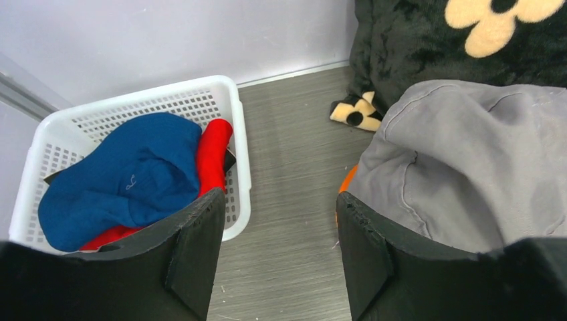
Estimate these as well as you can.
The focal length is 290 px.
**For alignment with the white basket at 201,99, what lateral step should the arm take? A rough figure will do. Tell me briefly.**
Around 5in left.

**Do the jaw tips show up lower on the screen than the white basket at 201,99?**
Yes.

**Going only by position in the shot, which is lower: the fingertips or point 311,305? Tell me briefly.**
In the shot, point 311,305 appears lower than the fingertips.

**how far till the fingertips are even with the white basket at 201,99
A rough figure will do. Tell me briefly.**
12in along the approach axis.

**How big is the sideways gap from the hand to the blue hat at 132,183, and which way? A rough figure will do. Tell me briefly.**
Roughly 10in left for the blue hat at 132,183.

